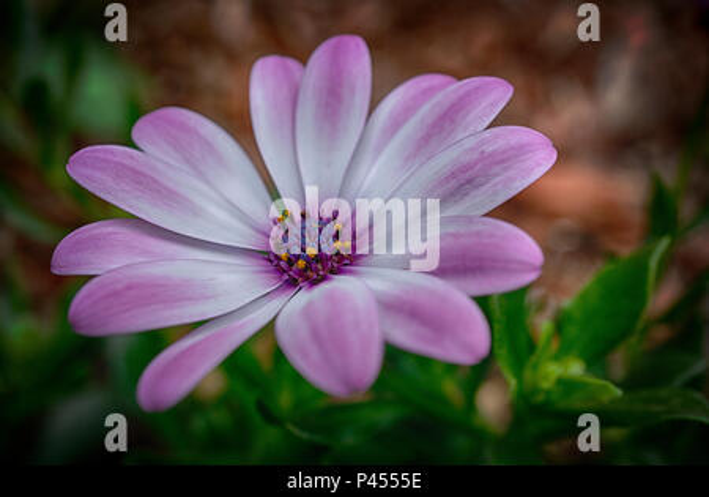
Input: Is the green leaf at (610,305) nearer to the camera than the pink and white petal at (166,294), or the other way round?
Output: The pink and white petal.
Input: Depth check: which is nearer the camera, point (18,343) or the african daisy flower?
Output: The african daisy flower.
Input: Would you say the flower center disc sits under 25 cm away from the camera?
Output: Yes.
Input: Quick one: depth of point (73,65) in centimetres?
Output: 21.3 cm.
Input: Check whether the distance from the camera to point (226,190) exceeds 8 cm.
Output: Yes.
